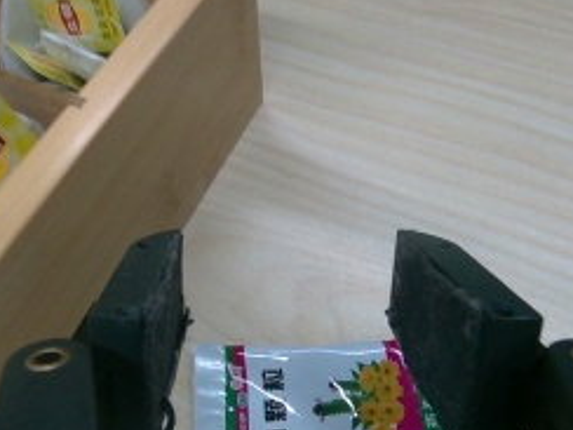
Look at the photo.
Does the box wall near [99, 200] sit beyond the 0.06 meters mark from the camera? yep
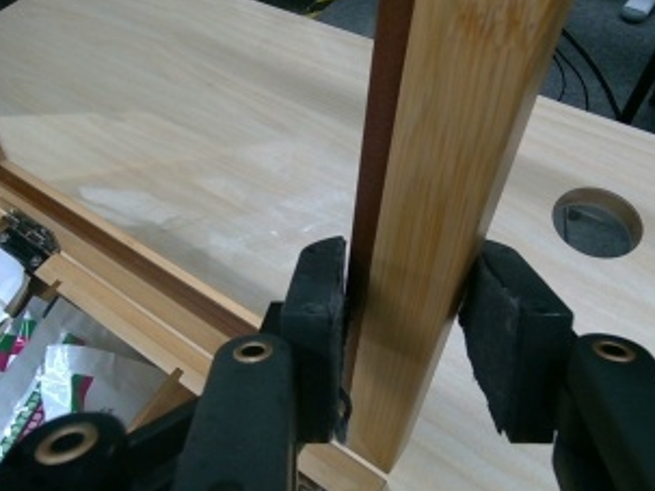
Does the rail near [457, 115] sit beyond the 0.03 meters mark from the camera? yep
